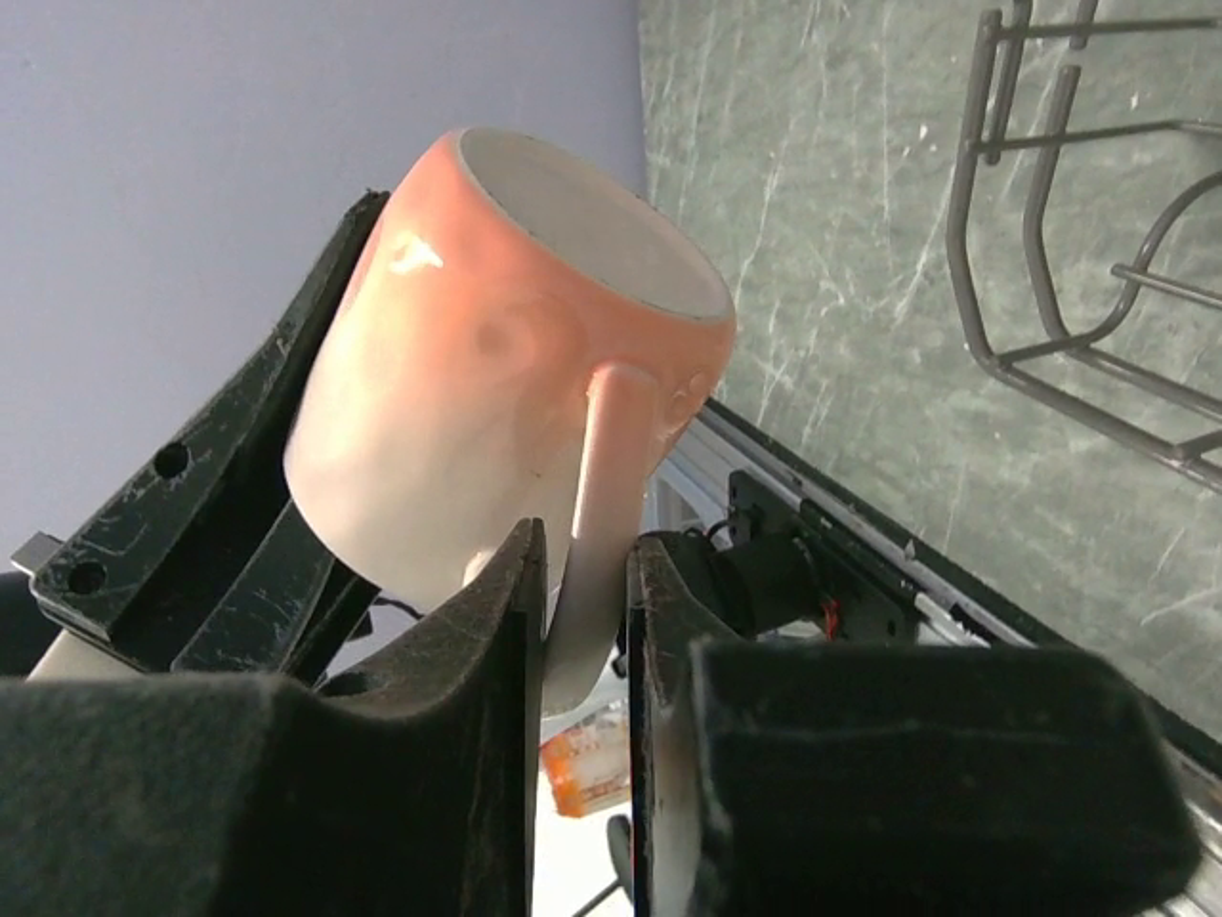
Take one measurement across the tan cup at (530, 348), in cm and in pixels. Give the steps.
Physical size ≈ 11.6 cm
Endpoints: (419, 608), (605, 174)
Size in pixels = sqrt((605 - 419)^2 + (608 - 174)^2) = 472 px
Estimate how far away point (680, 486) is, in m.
0.703
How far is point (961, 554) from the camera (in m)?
0.394
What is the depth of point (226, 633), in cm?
18.3
